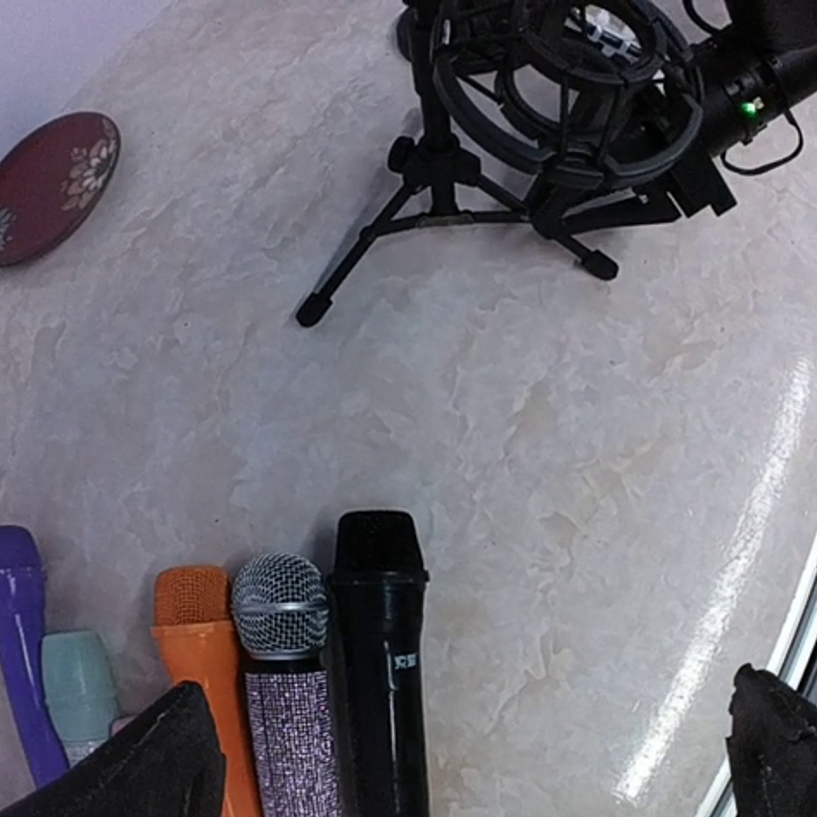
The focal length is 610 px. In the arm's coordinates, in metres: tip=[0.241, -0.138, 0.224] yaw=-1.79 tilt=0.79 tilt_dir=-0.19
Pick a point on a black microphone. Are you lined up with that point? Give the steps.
Black microphone: at (379, 582)
Spot straight below the gripper: (488, 650)
Error right in the image: about -0.047 m
Error up in the image: about 0.033 m
Image right, in the arm's axes = (cos(yaw), sin(yaw)) = (cos(-1.79), sin(-1.79)) = (-0.217, -0.976)
Image up, in the arm's axes = (-sin(yaw), cos(yaw)) = (0.976, -0.217)
Move = error right * image right + error up * image up = -0.047 * (-0.217, -0.976) + 0.033 * (0.976, -0.217) = (0.042, 0.039) m
New position = tip + move = (0.241, -0.138) + (0.042, 0.039) = (0.283, -0.099) m
Distance to move = sqrt(0.042^2 + 0.039^2) = 0.057 m
Lined up (within 0.02 m)? 0.057 >= 0.02, so no
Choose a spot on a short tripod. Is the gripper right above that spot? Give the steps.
Short tripod: at (436, 164)
Spot straight below the gripper: (488, 650)
Error right in the image: about -0.019 m
Error up in the image: about 0.245 m
Image right, in the arm's axes = (cos(yaw), sin(yaw)) = (cos(-1.79), sin(-1.79)) = (-0.217, -0.976)
Image up, in the arm's axes = (-sin(yaw), cos(yaw)) = (0.976, -0.217)
Move = error right * image right + error up * image up = -0.019 * (-0.217, -0.976) + 0.245 * (0.976, -0.217) = (0.243, -0.035) m
New position = tip + move = (0.241, -0.138) + (0.243, -0.035) = (0.484, -0.173) m
Distance to move = sqrt(0.243^2 + (-0.035)^2) = 0.246 m
Lined up (within 0.02 m)? 0.246 >= 0.02, so no
